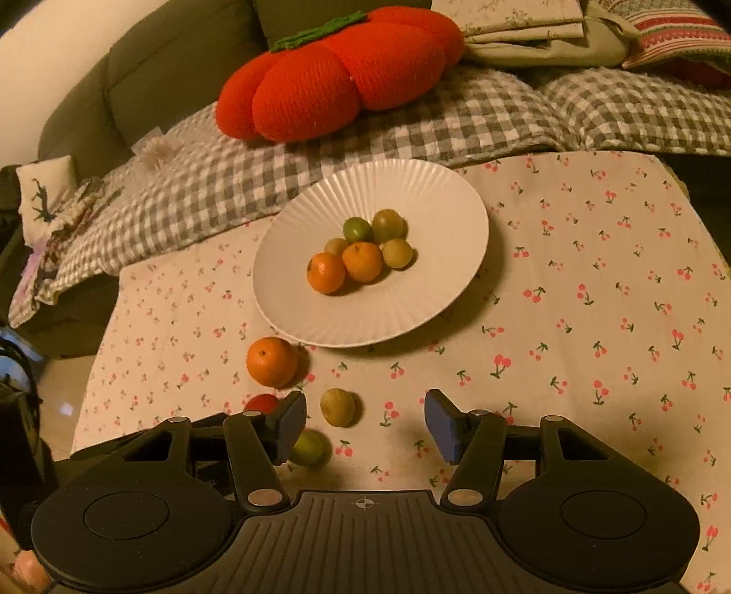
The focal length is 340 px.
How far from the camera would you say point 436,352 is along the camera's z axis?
0.251 metres

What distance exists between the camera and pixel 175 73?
66.6 centimetres

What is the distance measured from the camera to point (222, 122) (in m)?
0.375

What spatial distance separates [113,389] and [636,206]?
0.647 meters

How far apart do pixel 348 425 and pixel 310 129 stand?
31.2 centimetres

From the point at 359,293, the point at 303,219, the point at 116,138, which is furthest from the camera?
the point at 116,138

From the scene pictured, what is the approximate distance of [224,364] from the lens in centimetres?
31.5

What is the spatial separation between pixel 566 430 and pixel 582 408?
0.153m

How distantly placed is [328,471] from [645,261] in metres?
0.316

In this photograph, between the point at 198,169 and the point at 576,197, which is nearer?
the point at 576,197

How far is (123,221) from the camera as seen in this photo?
47.3 centimetres

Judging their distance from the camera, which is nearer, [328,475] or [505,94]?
[328,475]

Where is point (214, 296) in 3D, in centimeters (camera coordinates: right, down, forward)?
(-17.9, -2.4, 37.4)

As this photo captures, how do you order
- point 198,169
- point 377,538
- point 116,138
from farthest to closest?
point 116,138
point 198,169
point 377,538

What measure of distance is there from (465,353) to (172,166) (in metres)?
0.586

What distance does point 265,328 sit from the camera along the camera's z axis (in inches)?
12.45

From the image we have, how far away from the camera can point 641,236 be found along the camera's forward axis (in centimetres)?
23.3

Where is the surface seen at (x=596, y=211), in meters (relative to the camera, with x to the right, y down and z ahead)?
(0.224, -0.102, 0.265)

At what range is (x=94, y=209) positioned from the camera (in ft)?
2.349

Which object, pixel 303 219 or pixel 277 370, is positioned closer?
pixel 277 370

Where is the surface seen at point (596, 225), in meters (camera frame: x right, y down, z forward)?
(0.216, -0.085, 0.259)

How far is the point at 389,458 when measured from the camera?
0.221m

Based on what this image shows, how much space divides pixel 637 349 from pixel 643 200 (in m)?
0.168
